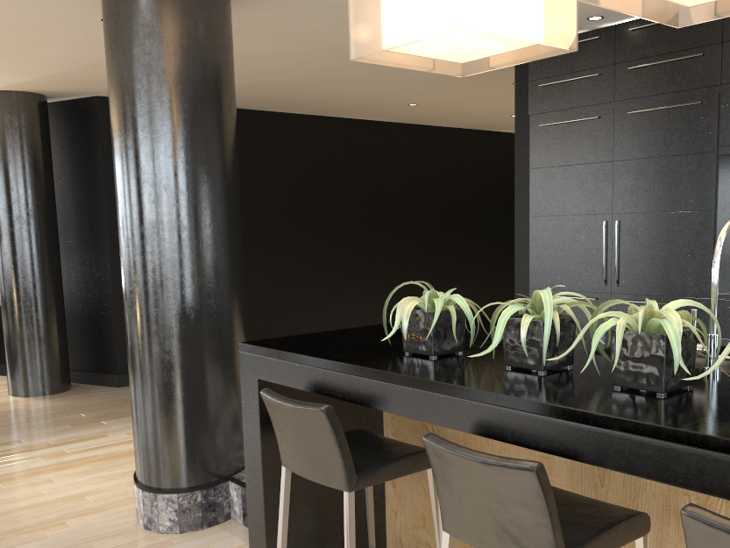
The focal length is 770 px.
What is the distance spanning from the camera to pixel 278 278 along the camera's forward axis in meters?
8.60

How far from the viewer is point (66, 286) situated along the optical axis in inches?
306

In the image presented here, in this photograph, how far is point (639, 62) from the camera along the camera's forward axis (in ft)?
16.2

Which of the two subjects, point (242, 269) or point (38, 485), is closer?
point (242, 269)

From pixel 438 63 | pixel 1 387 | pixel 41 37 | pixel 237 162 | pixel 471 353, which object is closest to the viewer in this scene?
pixel 471 353

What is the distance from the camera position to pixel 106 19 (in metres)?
3.74

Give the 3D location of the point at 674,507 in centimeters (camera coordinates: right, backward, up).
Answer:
(88, -213, -66)

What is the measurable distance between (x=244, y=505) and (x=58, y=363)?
4177 mm

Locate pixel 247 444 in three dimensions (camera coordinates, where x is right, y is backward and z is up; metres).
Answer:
(-0.44, -2.86, -0.64)

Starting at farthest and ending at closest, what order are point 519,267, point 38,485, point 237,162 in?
point 519,267
point 38,485
point 237,162

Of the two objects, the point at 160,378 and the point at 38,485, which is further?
the point at 38,485

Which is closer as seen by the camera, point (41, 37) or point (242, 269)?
point (242, 269)

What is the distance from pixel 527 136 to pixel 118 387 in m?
4.50

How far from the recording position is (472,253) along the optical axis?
34.5ft

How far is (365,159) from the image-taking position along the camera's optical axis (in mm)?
9309

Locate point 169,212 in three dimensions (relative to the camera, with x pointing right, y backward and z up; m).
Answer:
(-0.91, -3.69, 0.28)

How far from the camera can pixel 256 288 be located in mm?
8433

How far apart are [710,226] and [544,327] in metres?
3.07

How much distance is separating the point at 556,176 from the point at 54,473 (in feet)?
12.7

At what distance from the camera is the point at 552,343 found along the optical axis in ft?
6.90

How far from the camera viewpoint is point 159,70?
12.0 feet

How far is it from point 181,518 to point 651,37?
155 inches

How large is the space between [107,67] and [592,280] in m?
3.31
